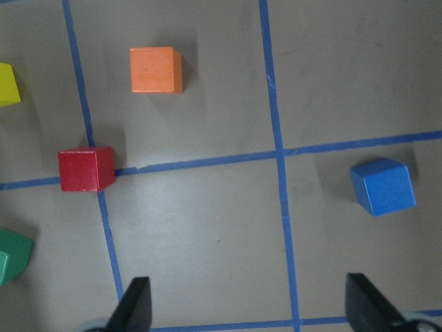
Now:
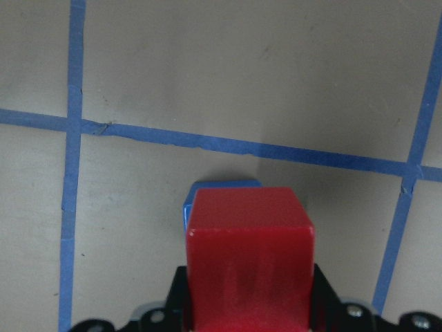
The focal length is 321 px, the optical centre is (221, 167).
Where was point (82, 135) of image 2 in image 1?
[284, 157]
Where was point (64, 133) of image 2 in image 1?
[275, 159]
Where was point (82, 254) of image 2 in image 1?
[295, 223]
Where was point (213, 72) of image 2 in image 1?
[349, 106]
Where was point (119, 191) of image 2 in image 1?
[309, 183]
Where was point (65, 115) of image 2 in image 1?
[274, 149]
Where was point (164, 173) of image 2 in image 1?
[332, 167]
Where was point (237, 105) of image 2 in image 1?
[366, 120]
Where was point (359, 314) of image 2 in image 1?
on the gripper
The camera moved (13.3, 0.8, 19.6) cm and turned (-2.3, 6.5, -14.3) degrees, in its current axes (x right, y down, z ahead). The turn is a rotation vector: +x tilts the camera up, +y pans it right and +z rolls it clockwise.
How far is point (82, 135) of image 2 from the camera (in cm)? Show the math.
In image 1: (284, 157)
Lens distortion: small
Without the rotation = (284, 157) rotated by (2.3, -6.5, 14.3) degrees = (249, 156)
Disparity in x = 249 - 82 = 167 px
Pixels from centre = 249 - 221 = 28 px
Depth = (focal length * move right - pixels from centre * move ahead) / disparity = (321 * 13.3 - 28 * 19.6) / 167 = (4269.3 - 548.8) / 167 = 3720.5 / 167 = 22.3 cm
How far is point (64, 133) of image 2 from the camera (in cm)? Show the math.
In image 1: (275, 159)
Lens distortion: small
Without the rotation = (275, 159) rotated by (2.3, -6.5, 14.3) degrees = (240, 155)
Disparity in x = 240 - 64 = 176 px
Pixels from centre = 240 - 221 = 19 px
Depth = (focal length * move right - pixels from centre * move ahead) / disparity = (321 * 13.3 - 19 * 19.6) / 176 = (4269.3 - 372.4) / 176 = 3896.9 / 176 = 22.1 cm
